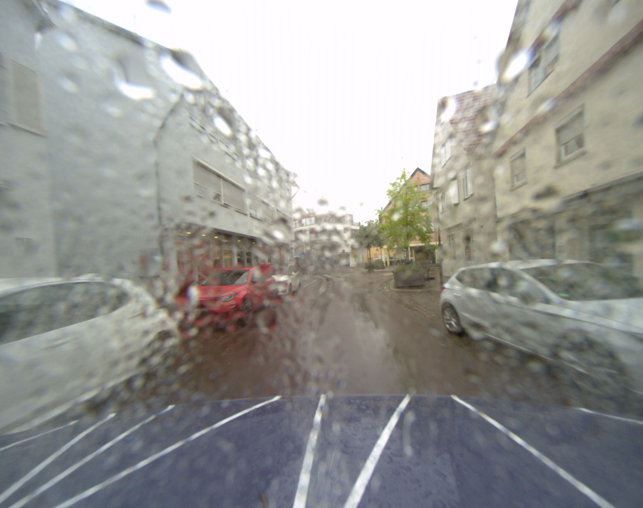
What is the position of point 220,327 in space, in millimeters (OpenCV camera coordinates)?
(-2341, 1697, 5780)

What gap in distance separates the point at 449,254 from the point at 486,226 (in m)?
5.98

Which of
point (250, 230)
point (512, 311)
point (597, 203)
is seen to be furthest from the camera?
point (250, 230)

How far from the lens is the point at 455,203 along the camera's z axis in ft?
49.8

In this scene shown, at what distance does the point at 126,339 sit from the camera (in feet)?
10.2

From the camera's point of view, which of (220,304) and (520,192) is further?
(520,192)

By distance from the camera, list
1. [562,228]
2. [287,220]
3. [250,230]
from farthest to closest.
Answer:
1. [287,220]
2. [250,230]
3. [562,228]

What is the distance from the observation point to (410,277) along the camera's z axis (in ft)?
44.8

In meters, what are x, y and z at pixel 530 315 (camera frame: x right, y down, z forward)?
(2.69, 0.79, 3.21)

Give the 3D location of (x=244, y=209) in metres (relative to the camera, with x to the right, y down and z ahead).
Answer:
(-4.36, -2.48, 14.48)

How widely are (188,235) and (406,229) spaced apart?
11034 millimetres

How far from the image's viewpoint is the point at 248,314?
6.59 metres

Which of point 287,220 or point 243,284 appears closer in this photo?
point 243,284

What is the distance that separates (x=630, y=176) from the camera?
18.4 feet

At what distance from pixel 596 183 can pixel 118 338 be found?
10.4 metres

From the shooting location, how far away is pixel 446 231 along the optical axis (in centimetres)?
1837

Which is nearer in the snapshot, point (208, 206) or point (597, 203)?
point (597, 203)

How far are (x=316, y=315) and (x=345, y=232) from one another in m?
52.3

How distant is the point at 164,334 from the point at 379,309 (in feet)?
21.8

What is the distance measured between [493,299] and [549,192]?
6.88m

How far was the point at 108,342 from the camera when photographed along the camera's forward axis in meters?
2.87

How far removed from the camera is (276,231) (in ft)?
63.4

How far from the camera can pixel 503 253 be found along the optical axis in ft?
37.2
